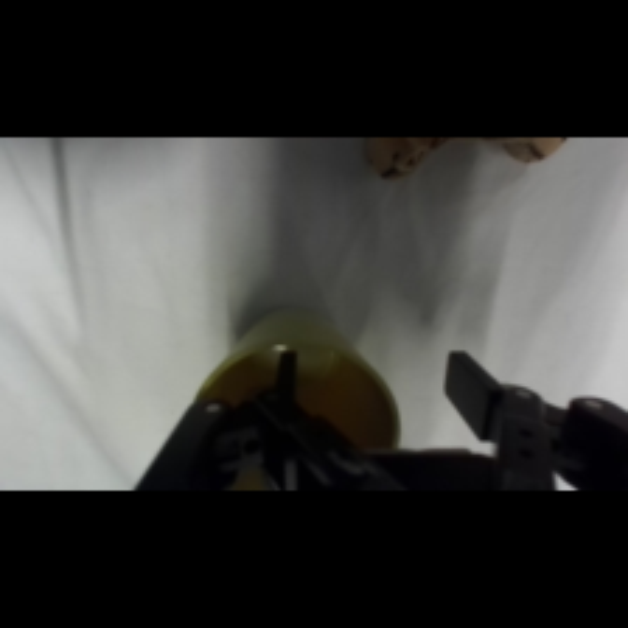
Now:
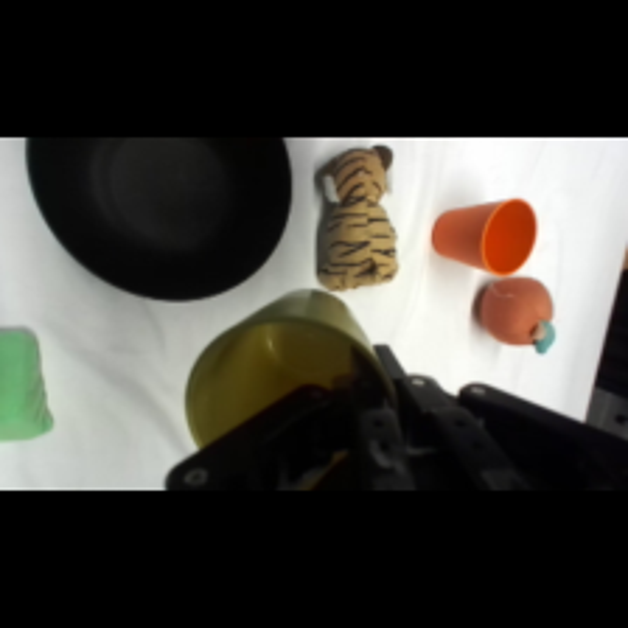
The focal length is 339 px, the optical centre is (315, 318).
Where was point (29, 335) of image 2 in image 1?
out of view
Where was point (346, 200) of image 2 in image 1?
out of view
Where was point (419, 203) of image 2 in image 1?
out of view
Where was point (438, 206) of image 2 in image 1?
out of view
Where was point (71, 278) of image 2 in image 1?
out of view
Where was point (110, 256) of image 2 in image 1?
out of view
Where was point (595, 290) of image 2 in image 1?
out of view
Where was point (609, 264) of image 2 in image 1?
out of view
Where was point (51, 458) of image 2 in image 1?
out of view
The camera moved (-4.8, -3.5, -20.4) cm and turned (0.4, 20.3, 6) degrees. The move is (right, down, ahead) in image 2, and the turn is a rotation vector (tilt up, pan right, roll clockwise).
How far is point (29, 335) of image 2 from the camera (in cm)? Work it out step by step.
Match in image 1: out of view, so can't triangulate
Estimated depth ≈ 28.1 cm
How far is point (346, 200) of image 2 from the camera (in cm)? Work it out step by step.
Match in image 1: out of view, so can't triangulate
Estimated depth ≈ 31.8 cm
